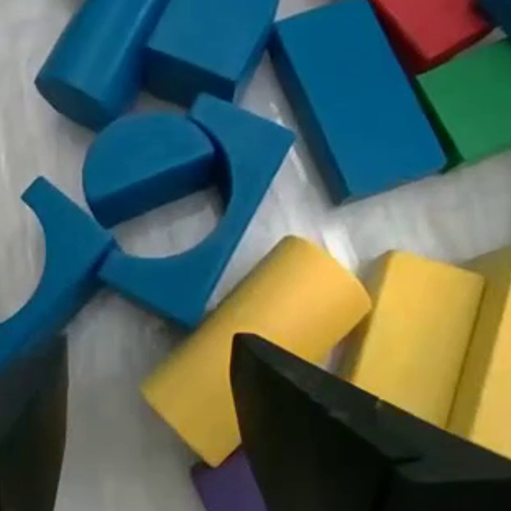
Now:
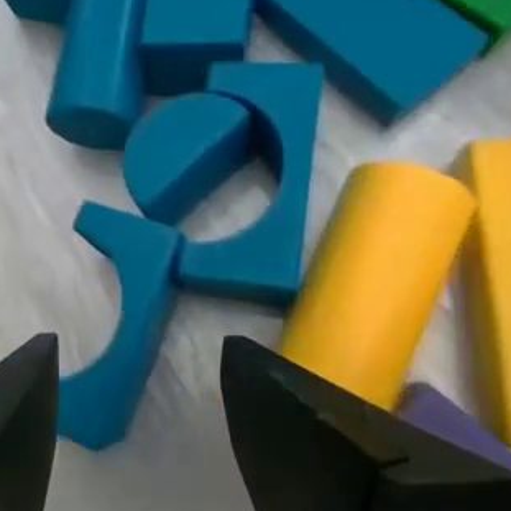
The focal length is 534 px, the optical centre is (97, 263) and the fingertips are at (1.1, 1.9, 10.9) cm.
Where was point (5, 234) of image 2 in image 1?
out of view
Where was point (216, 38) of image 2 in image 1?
[214, 68]
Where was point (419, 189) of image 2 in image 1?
[327, 278]
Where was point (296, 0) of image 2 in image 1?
[304, 58]
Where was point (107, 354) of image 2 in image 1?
[16, 315]
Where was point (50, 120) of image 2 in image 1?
[39, 83]
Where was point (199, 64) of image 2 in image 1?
[192, 85]
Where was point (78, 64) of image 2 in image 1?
[83, 42]
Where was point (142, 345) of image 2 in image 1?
[47, 320]
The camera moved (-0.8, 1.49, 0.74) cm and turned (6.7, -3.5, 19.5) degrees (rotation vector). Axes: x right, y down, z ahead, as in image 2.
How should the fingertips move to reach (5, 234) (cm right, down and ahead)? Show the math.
Match in image 1: out of view, so can't triangulate
Depth by eye: about 18.5 cm
Right of the camera = (x - centre x) * depth / focal length = (5 - 97) * 18.5 / 534 = -3.2 cm
Down from the camera = (y - centre y) * depth / focal length = (234 - 263) * 18.5 / 534 = -1.0 cm
From the fingertips = (right, down, depth) - fingertips = (-3.2, -1.0, 18.5) - (1.1, 1.9, 10.9) = (-4.3, -2.9, 7.6) cm
Is that point where the fingertips would close? no
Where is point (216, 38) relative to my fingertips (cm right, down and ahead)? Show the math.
Match in image 1: (214, 68)
Lens distortion: small
Corrected for the turn = (214, 68) rotated by (-6.7, 3.5, -19.5) degrees = (183, 101)
Shift in y = 101 - 38 = 63 px
Pixels from centre = 101 - 263 = -162 px
Depth = (focal length * move down - pixels from centre * move ahead) / shift = (534 * 1.49 - (-162) * 0.74) / 63 = (795.66 - (-119.88)) / 63 = 915.54 / 63 = 14.5 cm
Right of the camera = (x - centre x) * depth / focal length = (216 - 97) * 14.5 / 534 = 3.2 cm
Down from the camera = (y - centre y) * depth / focal length = (38 - 263) * 14.5 / 534 = -6.1 cm
From the fingertips = (right, down, depth) - fingertips = (3.2, -6.1, 14.5) - (1.1, 1.9, 10.9) = (2.1, -8.0, 3.6) cm
Is that point where the fingertips would close? no
